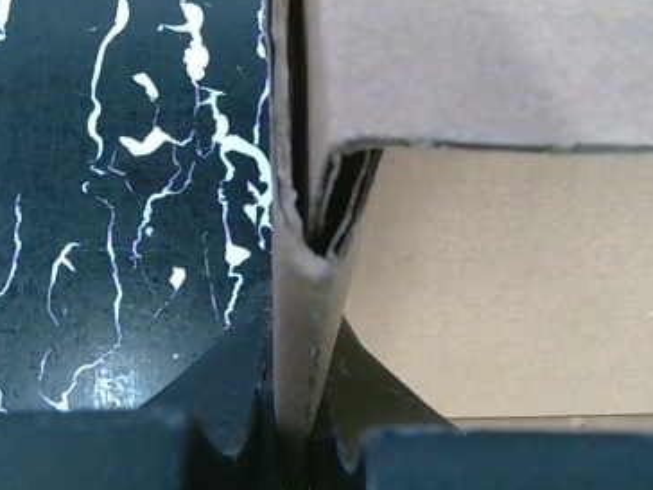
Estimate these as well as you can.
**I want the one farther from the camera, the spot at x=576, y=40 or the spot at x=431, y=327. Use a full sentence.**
In this photo, of the spot at x=576, y=40 and the spot at x=431, y=327, the more distant one is the spot at x=431, y=327.

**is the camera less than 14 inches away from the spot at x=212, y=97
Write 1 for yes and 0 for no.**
1

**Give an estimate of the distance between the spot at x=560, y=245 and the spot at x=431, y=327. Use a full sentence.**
The distance separating the spot at x=560, y=245 and the spot at x=431, y=327 is roughly 1.5 inches.

